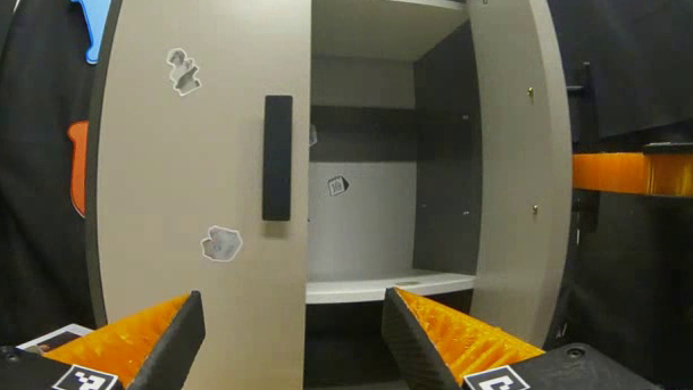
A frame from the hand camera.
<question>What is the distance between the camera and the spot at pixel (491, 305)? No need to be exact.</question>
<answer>The camera is 16 in from the spot at pixel (491, 305).</answer>
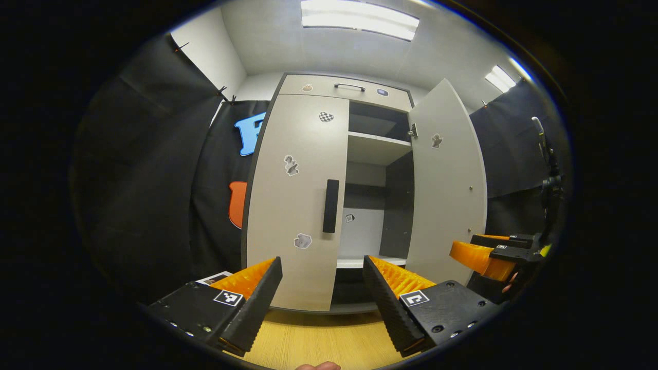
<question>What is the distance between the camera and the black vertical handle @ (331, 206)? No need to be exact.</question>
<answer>The camera is 14 in from the black vertical handle @ (331, 206).</answer>
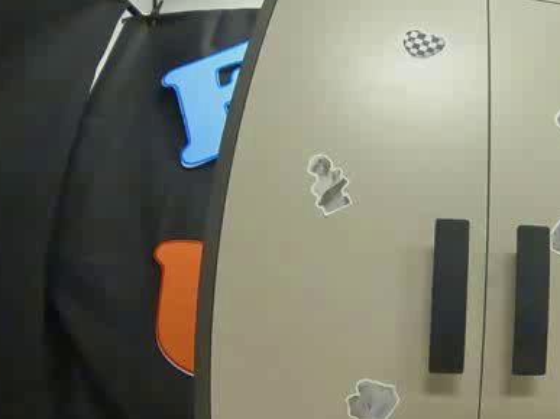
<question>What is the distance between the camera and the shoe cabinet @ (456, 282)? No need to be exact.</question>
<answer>The camera is 13 in from the shoe cabinet @ (456, 282).</answer>
